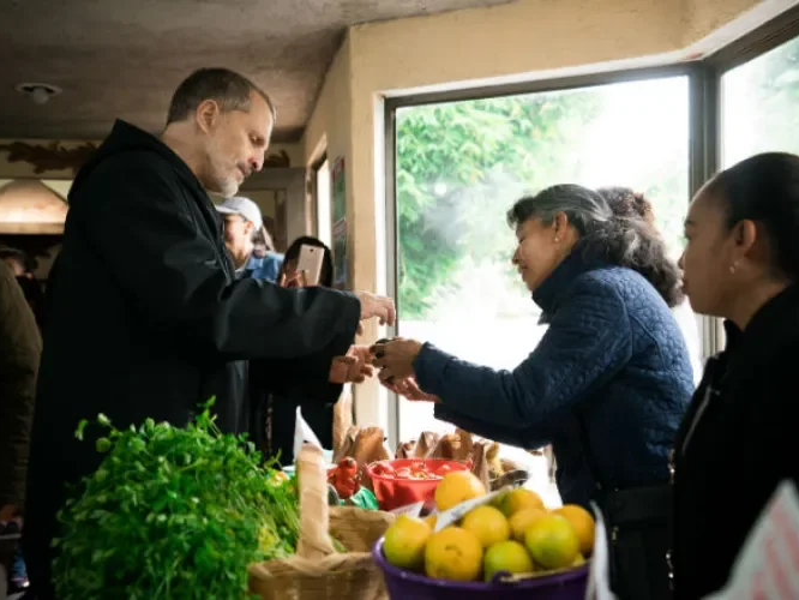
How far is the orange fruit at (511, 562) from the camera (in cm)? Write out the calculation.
Edge pixels: (483, 569), (531, 560)
Real size ≈ 5.9 cm
Apparent size = √((531 - 483)² + (569 - 560)²) = 49 px
Focal length ≈ 790 px
Depth = focal length × real size / apparent size = 790 × 5.9 / 49 = 95.1 cm
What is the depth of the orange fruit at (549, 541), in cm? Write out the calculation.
Edge pixels: (542, 516), (568, 567)
Real size ≈ 6.9 cm
Apparent size = √((568 - 542)² + (567 - 516)²) = 57 px
Depth = focal length × real size / apparent size = 790 × 6.9 / 57 = 95.6 cm
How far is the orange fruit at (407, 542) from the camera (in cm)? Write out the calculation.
Edge pixels: (414, 516), (399, 567)
Real size ≈ 6.6 cm
Apparent size = √((414 - 399)² + (567 - 516)²) = 53 px
Depth = focal length × real size / apparent size = 790 × 6.6 / 53 = 98.4 cm
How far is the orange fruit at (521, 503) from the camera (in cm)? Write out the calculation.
Edge pixels: (498, 506), (541, 497)
Real size ≈ 5.9 cm
Apparent size = √((541 - 498)² + (506 - 497)²) = 44 px
Depth = focal length × real size / apparent size = 790 × 5.9 / 44 = 105.9 cm
